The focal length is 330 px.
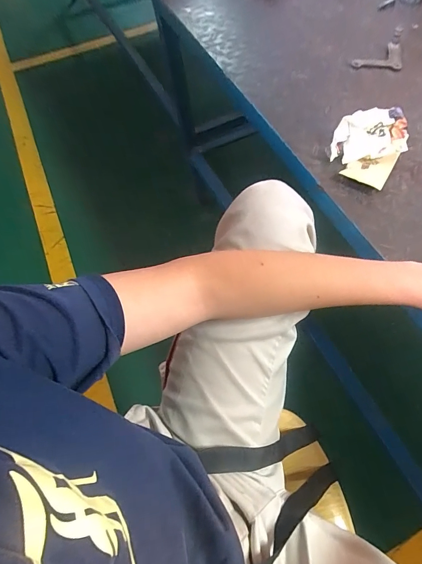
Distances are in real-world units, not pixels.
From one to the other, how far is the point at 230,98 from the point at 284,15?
408 mm

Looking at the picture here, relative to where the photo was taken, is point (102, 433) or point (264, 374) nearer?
point (102, 433)

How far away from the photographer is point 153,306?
0.322m

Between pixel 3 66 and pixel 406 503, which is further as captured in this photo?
pixel 3 66

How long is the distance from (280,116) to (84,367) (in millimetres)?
588

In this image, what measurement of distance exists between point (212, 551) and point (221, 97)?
133.3 cm

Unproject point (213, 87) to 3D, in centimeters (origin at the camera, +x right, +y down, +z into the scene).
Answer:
(1.8, -67.0, 123.5)

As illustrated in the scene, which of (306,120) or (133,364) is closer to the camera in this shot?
(306,120)

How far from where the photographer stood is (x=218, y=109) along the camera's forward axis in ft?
4.336

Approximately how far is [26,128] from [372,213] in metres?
1.963

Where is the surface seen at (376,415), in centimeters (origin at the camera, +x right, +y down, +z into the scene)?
(44.4, 36.0, 80.9)

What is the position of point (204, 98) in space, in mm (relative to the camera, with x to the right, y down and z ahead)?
(-15, -663, 1297)

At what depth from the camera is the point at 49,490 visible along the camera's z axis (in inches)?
8.61

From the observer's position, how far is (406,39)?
69.1cm

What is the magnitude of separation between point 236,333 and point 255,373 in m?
0.063

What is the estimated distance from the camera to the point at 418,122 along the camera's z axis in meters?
0.585

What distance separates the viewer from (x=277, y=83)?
711 millimetres

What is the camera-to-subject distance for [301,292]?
1.160 feet

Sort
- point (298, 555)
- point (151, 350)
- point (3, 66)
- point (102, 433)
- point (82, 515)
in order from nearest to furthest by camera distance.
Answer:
point (82, 515) → point (102, 433) → point (298, 555) → point (151, 350) → point (3, 66)

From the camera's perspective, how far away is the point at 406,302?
0.347 m

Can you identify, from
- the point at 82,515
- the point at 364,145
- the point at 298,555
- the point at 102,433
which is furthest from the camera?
the point at 364,145

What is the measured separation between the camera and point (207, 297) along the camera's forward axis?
35.3cm

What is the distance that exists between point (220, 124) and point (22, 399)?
1337 millimetres
